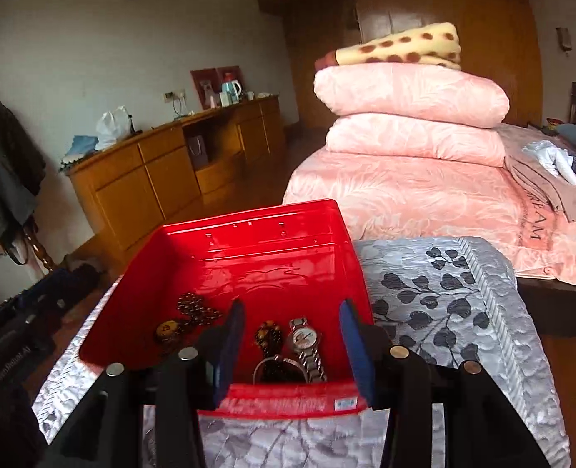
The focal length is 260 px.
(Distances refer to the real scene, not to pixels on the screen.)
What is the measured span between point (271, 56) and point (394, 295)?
3898 mm

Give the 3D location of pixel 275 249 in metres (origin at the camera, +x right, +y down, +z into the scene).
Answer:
(-0.017, 0.021, 0.347)

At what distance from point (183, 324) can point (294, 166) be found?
218.9cm

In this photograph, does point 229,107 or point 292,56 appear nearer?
point 229,107

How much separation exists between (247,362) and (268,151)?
8.465ft

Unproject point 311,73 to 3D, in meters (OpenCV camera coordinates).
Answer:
(0.357, -2.469, 3.388)

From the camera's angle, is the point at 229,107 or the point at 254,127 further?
the point at 254,127

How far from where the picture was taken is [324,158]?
829mm

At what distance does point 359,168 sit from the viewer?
731 millimetres

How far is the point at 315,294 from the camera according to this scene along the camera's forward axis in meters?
0.276

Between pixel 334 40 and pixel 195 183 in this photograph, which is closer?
pixel 195 183

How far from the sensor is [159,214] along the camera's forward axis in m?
1.567

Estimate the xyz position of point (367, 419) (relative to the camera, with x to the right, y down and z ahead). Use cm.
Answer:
(6.0, 13.9, 14.9)

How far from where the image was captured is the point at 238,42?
2.490 metres

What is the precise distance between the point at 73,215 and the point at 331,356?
6.474ft

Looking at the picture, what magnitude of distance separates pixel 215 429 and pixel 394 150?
2.724 feet

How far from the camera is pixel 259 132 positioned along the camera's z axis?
7.948 feet

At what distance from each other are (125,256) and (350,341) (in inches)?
65.36

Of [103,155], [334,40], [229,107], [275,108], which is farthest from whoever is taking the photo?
[334,40]

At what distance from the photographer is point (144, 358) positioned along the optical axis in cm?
22.2

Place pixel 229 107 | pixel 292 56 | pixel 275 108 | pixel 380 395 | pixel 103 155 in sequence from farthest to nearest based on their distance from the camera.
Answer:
1. pixel 292 56
2. pixel 275 108
3. pixel 229 107
4. pixel 103 155
5. pixel 380 395

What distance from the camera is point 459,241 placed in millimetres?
296

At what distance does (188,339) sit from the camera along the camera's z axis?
23.8 centimetres
